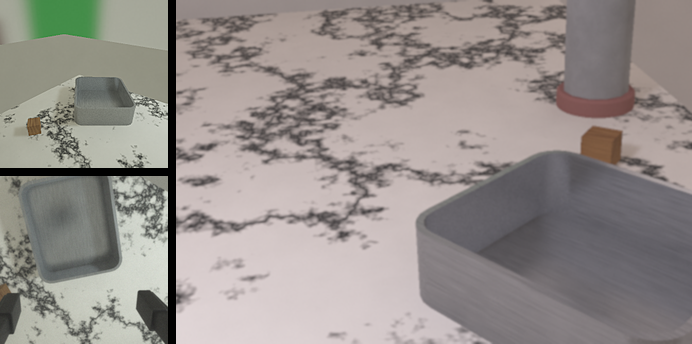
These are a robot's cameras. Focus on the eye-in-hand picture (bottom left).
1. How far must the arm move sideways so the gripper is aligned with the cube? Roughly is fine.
150 mm left
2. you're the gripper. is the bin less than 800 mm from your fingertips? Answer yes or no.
yes
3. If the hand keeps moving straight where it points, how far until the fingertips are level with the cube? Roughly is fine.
about 300 mm
